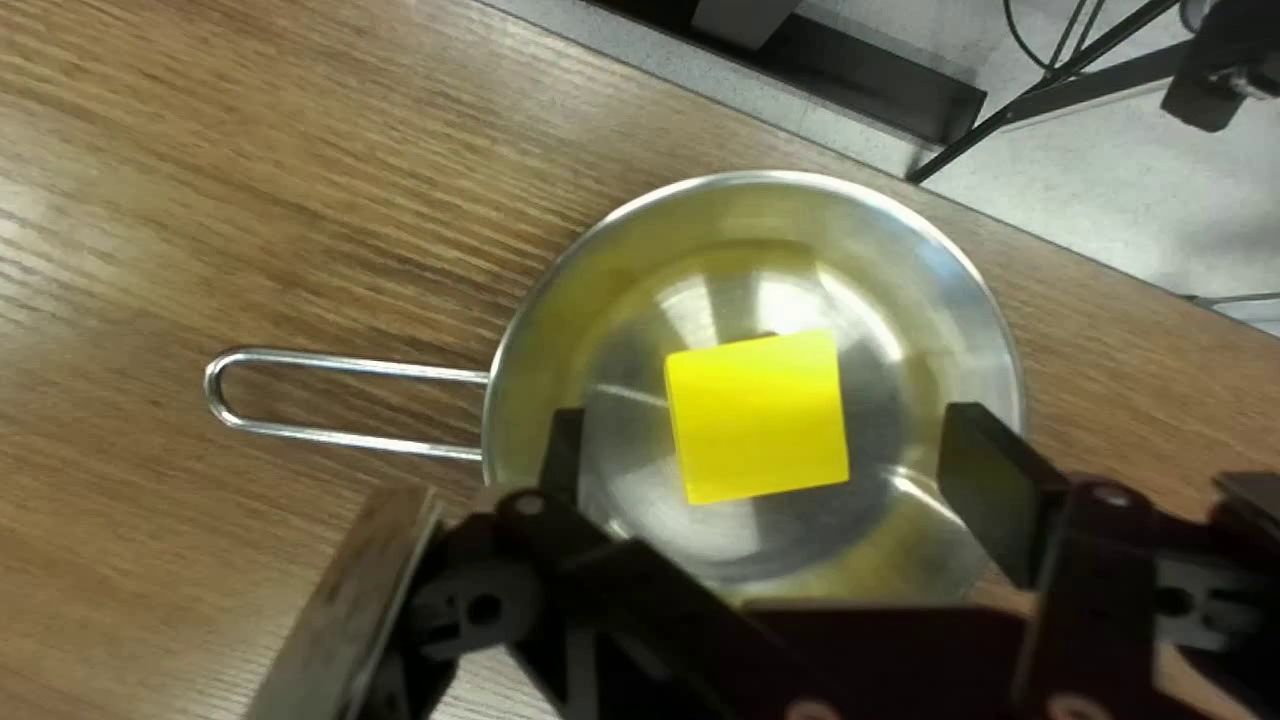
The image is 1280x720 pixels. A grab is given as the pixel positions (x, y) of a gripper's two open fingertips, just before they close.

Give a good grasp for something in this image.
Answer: [[345, 475], [360, 380]]

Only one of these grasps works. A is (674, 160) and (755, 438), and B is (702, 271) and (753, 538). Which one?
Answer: B

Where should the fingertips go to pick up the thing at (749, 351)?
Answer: [[627, 428], [866, 385]]

